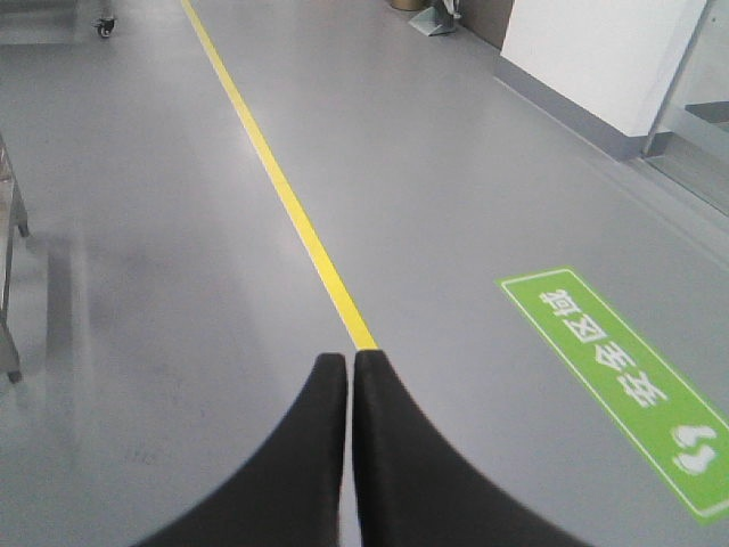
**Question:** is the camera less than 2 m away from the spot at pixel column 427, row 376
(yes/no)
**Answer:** yes

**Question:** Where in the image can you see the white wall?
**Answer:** column 604, row 58

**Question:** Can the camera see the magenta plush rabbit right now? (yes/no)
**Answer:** no

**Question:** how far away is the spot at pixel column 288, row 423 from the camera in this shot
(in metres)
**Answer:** around 0.09 m

